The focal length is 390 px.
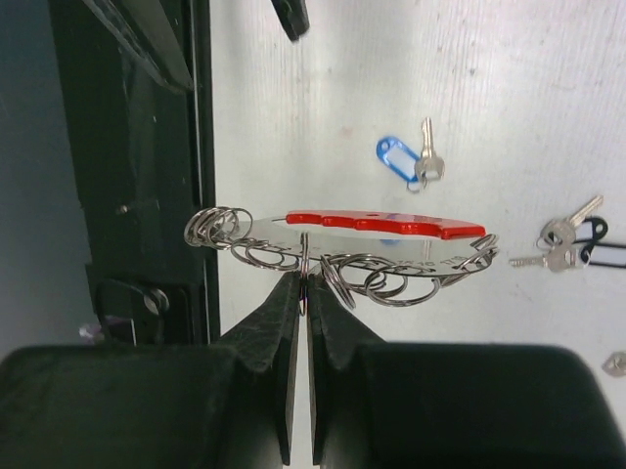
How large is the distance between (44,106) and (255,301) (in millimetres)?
291

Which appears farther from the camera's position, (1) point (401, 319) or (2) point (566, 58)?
(1) point (401, 319)

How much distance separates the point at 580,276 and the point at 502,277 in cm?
6.4

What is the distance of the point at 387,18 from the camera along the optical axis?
11.98 inches

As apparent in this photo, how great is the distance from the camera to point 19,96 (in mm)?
387

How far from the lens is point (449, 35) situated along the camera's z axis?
300 millimetres

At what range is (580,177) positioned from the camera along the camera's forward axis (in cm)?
31.2

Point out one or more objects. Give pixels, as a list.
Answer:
- keyring (381,223)

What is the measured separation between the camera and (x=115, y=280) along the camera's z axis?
410mm

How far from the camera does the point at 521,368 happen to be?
3.2 centimetres

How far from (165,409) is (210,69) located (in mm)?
363

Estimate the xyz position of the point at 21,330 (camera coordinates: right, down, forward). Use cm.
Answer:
(-37.0, 12.5, 48.6)

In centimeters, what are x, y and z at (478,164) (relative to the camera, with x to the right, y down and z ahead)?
(14.2, -5.8, 32.4)

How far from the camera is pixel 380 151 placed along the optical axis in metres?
0.34

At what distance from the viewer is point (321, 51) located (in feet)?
1.05

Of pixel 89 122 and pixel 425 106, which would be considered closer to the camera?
pixel 425 106

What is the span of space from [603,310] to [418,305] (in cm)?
16.1
